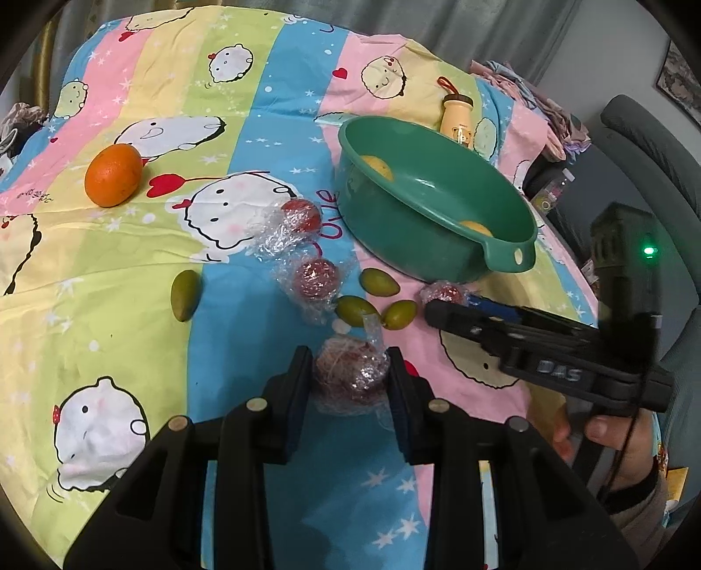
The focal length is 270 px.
**Question:** How far is the spot at <323, 159> from me, looking through this camera?
Options: 47.4 centimetres | 30.3 centimetres
**Answer:** 30.3 centimetres

**Question:** Please identify which of the red fruit @ <352, 373> and the spot at <295, 401> is nearest the camera.
Options: the red fruit @ <352, 373> | the spot at <295, 401>
**Answer:** the spot at <295, 401>

**Question:** distance from camera to the spot at <227, 183>?
Options: 22.6 centimetres | 52.1 centimetres | 34.3 centimetres | 79.2 centimetres
**Answer:** 22.6 centimetres

**Question:** The spot at <432, 407> is less than 5.1 centimetres from camera, true?
Options: No | Yes
**Answer:** No

